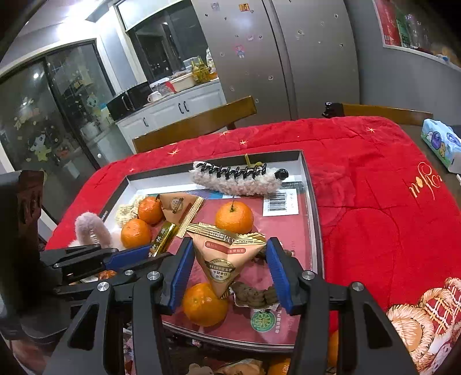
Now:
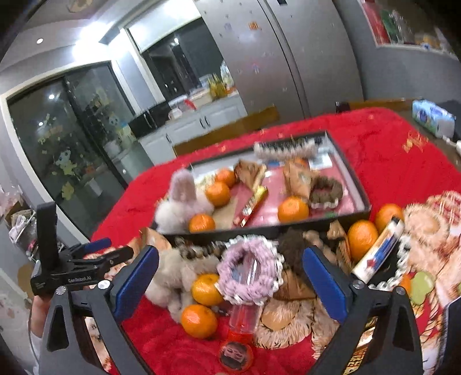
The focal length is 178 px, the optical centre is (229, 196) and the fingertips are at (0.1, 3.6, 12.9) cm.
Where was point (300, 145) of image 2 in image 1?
[254, 175]
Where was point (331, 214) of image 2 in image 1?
[266, 321]
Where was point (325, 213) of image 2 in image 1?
[255, 317]
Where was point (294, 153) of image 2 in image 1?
[243, 186]
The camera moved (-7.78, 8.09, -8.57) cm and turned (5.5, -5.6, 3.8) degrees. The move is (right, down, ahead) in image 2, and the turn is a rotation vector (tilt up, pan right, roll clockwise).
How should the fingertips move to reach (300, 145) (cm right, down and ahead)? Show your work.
Same point in image 1: (254, 175)
Lens distortion: too large to triangulate
Depth: about 28.1 cm
Right of the camera: about 12.3 cm
Down from the camera: about -8.8 cm
Offset = (right, down, depth) - fingertips = (12.3, -8.8, 28.1) - (0.1, 3.6, 12.9) = (12.2, -12.4, 15.2) cm
Between the fingers? no
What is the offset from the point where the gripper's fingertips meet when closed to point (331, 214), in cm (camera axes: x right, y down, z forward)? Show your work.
Same point in image 1: (266, 321)
Lens distortion: too large to triangulate
Depth: about 19.3 cm
Right of the camera: about 12.5 cm
Down from the camera: about 2.2 cm
Offset = (right, down, depth) - fingertips = (12.5, 2.2, 19.3) - (0.1, 3.6, 12.9) = (12.4, -1.4, 6.4) cm
Between the fingers? no
